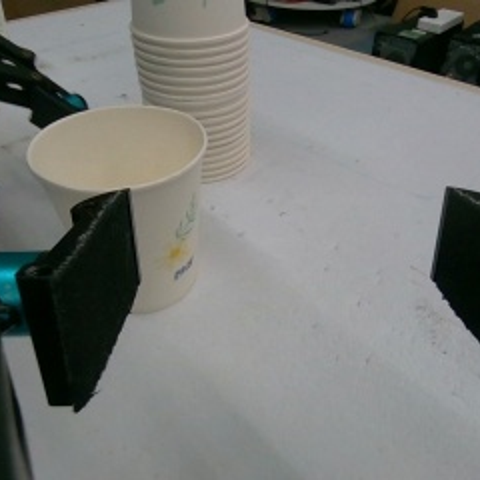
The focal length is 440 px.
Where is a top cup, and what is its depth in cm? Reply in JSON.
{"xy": [203, 21], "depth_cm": 23.7}
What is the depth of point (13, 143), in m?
0.337
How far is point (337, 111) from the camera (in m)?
0.387
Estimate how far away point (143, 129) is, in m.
0.216
